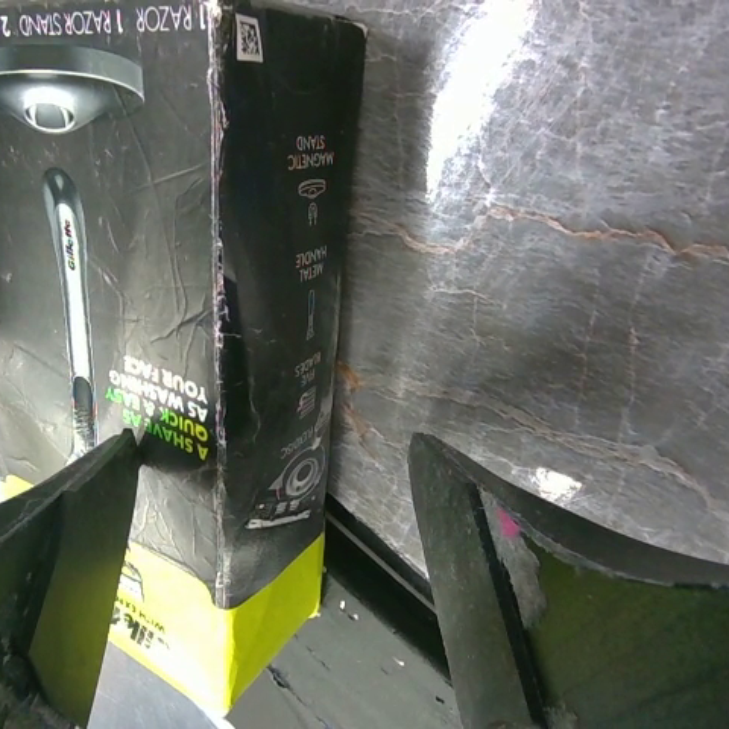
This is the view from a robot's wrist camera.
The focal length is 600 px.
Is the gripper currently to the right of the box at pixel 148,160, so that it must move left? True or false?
True.
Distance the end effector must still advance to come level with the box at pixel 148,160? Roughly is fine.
~3 cm.
